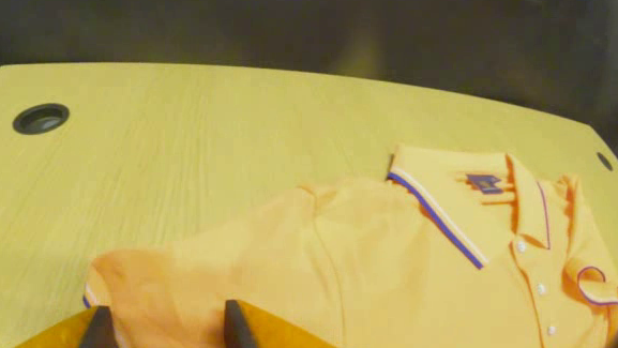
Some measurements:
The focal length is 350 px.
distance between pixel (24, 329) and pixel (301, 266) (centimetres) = 14.7
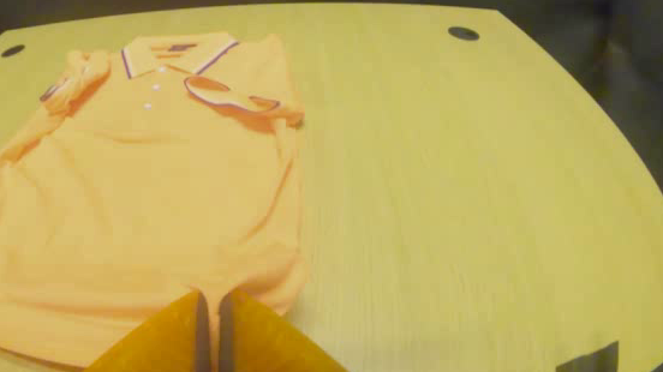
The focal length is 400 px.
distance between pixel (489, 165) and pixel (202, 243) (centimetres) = 26.2
